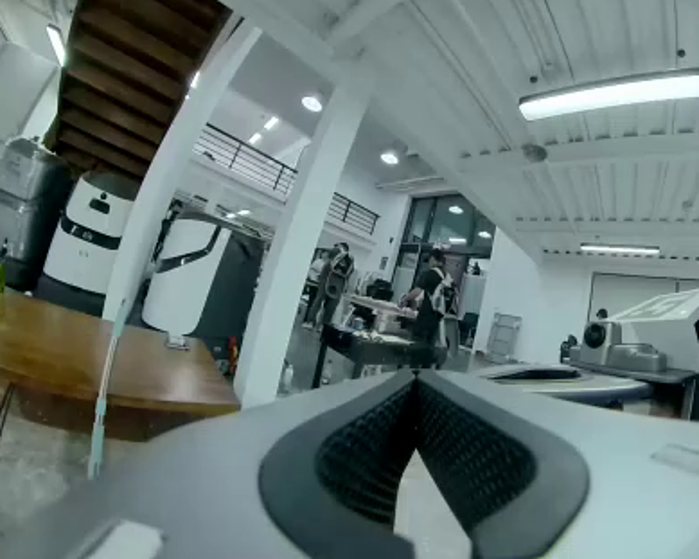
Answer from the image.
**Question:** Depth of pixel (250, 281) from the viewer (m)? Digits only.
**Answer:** 1.99

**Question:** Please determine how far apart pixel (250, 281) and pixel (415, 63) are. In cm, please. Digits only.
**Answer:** 203

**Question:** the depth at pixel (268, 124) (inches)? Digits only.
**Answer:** 250

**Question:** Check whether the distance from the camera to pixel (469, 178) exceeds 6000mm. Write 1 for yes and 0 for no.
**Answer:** 0

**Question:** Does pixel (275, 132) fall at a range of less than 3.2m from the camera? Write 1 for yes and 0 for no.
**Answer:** 0

